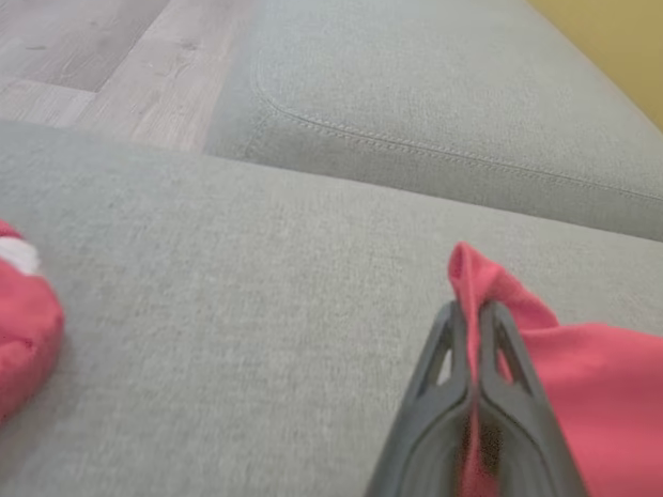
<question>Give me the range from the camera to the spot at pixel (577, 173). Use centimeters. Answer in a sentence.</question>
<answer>The spot at pixel (577, 173) has a depth from the camera of 48.7 cm.</answer>
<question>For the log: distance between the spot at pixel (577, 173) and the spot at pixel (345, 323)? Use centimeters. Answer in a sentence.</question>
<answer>distance from the spot at pixel (577, 173) to the spot at pixel (345, 323) is roughly 37.6 cm</answer>
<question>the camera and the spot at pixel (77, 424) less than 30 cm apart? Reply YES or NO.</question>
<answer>YES</answer>
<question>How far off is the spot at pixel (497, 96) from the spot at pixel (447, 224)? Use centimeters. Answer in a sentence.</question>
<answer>A straight line from the spot at pixel (447, 224) to the spot at pixel (497, 96) would be 29.4 cm long.</answer>
